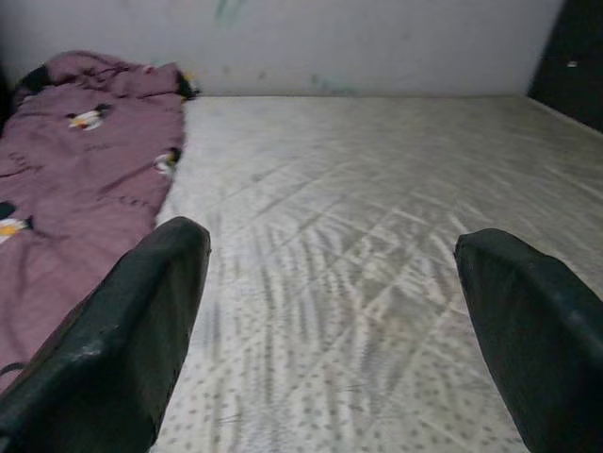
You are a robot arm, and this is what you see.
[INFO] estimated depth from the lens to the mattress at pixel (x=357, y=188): 34 in
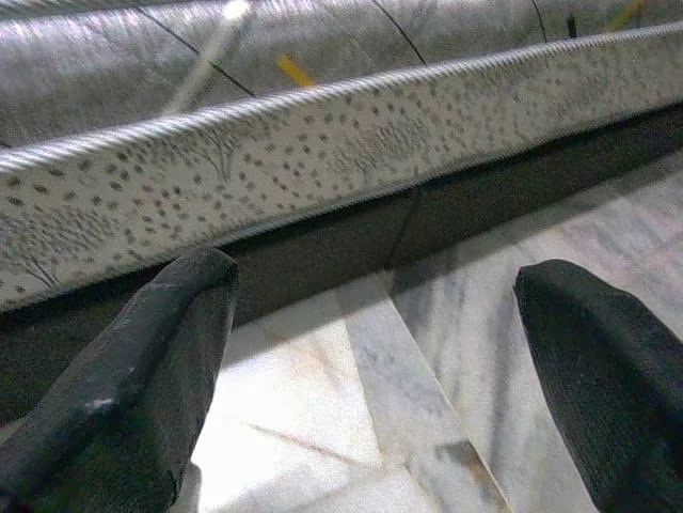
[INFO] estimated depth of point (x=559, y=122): 22 in
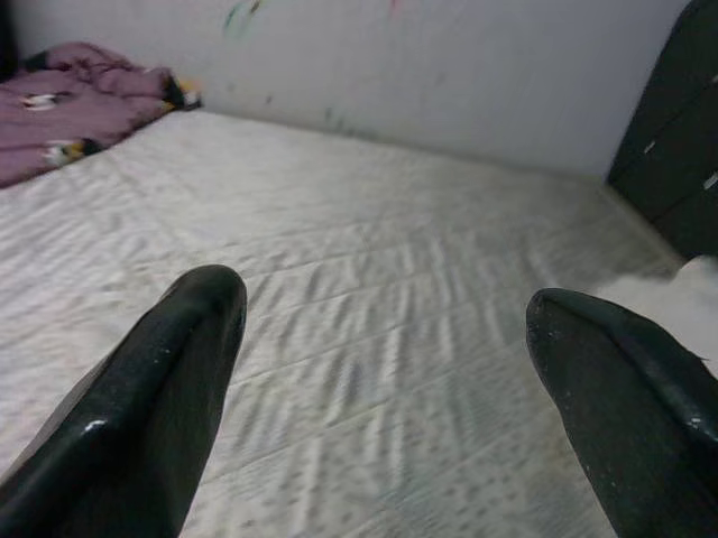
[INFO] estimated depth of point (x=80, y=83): 51 in
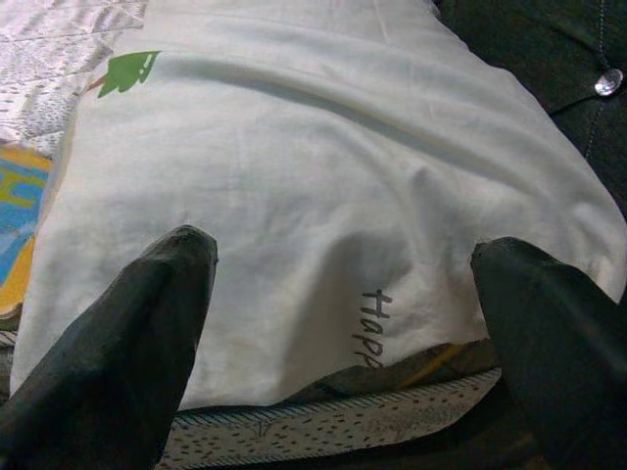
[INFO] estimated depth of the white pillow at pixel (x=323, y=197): 8 in
